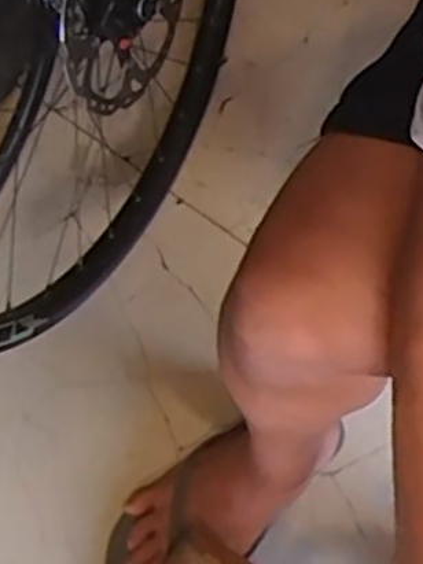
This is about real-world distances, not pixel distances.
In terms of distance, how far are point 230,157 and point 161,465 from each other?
1.061 feet

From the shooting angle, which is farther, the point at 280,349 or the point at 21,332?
the point at 21,332

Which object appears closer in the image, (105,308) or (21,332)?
(21,332)

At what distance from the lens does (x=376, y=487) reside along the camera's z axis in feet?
2.803

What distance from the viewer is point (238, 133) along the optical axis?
904 mm

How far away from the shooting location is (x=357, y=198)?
375 mm

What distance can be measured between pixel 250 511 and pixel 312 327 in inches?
16.28

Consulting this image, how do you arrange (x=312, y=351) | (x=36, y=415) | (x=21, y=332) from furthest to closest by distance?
1. (x=36, y=415)
2. (x=21, y=332)
3. (x=312, y=351)

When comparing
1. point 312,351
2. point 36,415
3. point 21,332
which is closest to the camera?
point 312,351

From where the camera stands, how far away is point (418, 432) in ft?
1.115

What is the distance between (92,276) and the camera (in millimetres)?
798

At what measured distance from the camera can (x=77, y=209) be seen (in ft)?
2.903

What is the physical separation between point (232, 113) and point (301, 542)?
17.25 inches

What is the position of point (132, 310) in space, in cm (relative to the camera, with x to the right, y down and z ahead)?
(-8.2, 2.8, 86.8)

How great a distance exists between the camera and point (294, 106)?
0.912 metres

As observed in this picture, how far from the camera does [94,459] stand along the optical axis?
84.4 cm

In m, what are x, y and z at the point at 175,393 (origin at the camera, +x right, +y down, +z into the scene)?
(-0.038, 0.108, 0.862)

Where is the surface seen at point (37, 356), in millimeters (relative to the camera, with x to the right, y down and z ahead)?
(-175, 72, 848)

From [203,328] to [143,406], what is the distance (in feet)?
0.323

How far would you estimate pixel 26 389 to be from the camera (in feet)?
2.768

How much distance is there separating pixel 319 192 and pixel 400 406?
0.344 feet

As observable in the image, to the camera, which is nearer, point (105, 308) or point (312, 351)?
point (312, 351)

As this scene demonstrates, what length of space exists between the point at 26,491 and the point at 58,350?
5.25 inches
